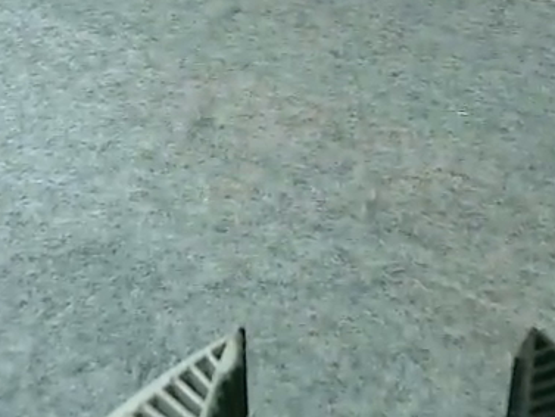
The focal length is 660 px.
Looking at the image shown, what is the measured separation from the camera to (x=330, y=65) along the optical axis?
0.320 m

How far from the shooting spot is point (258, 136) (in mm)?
290

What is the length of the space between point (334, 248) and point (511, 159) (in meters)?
0.089

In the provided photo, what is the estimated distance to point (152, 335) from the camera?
230mm

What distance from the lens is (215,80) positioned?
0.315 m

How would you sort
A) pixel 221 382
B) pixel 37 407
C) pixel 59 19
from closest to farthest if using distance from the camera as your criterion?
1. pixel 221 382
2. pixel 37 407
3. pixel 59 19

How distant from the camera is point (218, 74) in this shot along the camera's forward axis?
0.318 m

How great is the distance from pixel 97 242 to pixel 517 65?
0.213 meters

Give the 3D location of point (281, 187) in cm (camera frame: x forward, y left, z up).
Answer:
(27.0, -0.2, 0.8)

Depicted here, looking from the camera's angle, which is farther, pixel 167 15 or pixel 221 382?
pixel 167 15

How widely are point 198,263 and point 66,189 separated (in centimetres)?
6.4

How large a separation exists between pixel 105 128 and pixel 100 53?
0.177 ft

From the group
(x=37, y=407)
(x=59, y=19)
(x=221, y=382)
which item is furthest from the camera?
(x=59, y=19)

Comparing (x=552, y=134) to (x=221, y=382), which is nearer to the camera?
(x=221, y=382)

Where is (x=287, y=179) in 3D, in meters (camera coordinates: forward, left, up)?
(0.273, -0.004, 0.012)

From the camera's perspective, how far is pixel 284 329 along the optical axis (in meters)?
0.231

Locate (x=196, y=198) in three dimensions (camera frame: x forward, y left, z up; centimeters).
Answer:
(26.8, 3.2, 0.4)

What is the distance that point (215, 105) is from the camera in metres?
0.303

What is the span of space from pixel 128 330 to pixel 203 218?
5.3 centimetres

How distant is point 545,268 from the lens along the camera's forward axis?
0.790 feet

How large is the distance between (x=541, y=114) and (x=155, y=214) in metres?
0.176

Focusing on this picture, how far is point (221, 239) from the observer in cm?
25.5

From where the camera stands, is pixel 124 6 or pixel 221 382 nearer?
pixel 221 382
